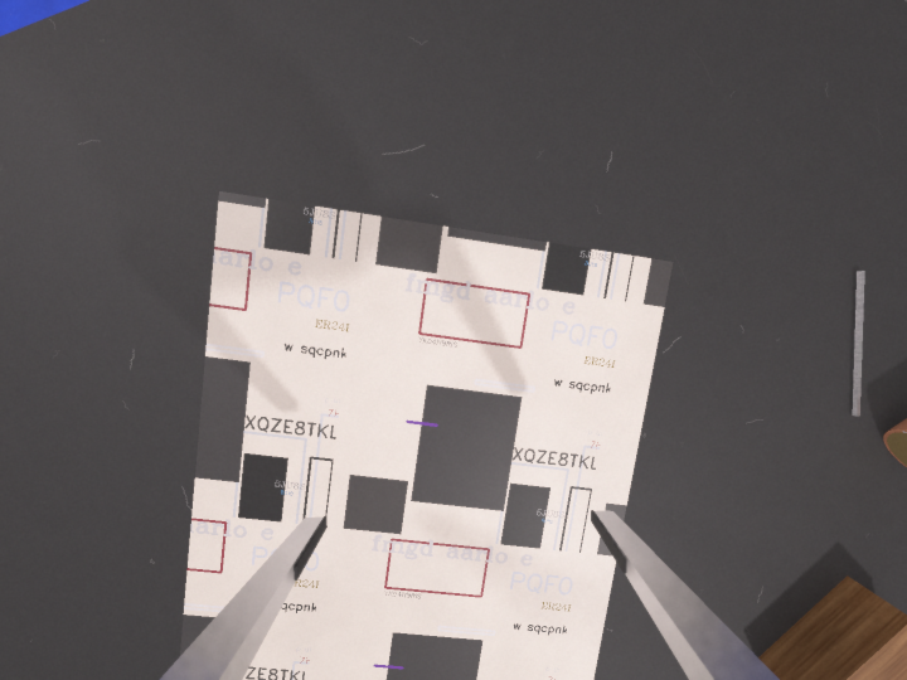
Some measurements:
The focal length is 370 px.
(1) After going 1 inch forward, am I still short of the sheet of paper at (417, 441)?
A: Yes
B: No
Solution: A
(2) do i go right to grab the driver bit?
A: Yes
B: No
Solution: A
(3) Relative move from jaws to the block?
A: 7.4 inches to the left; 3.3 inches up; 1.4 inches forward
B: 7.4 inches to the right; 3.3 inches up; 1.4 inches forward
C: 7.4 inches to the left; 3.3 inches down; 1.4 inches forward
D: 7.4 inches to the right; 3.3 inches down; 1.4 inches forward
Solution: D
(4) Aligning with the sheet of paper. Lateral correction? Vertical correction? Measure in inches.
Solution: 0.8 inches to the left; 0.5 inches up.
